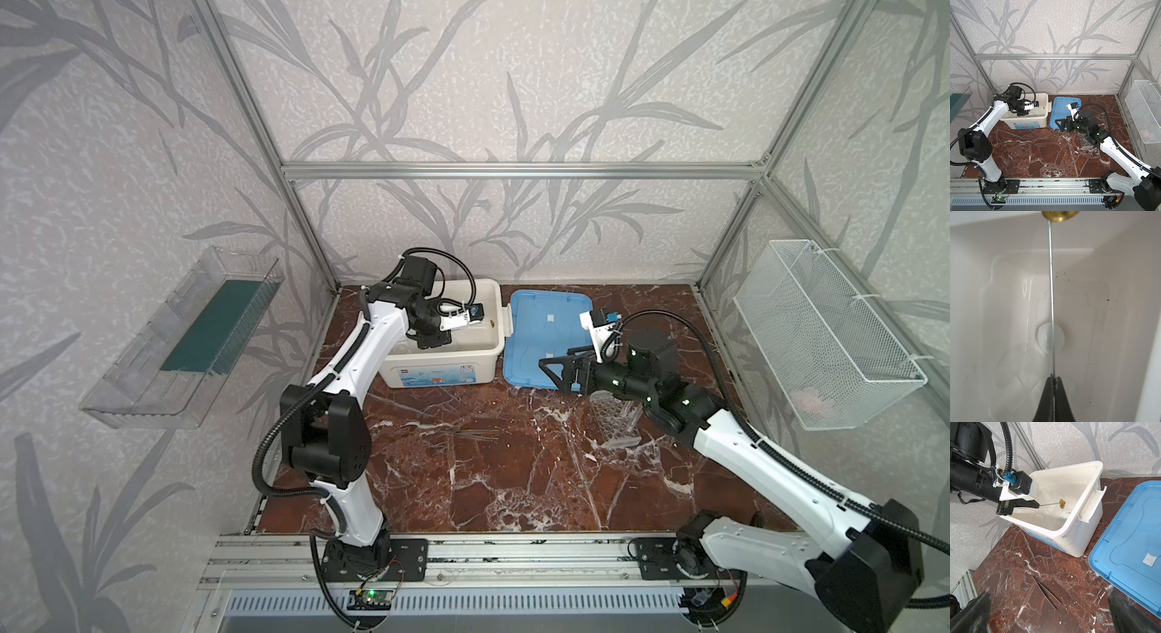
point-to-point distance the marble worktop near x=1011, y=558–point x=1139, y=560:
471 millimeters
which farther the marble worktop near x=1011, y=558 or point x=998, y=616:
the marble worktop near x=1011, y=558
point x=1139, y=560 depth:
308 millimeters
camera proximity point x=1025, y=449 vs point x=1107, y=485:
point x=1107, y=485
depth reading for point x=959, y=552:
603 millimeters
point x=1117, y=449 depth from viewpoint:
473 millimeters
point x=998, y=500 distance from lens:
274 millimeters
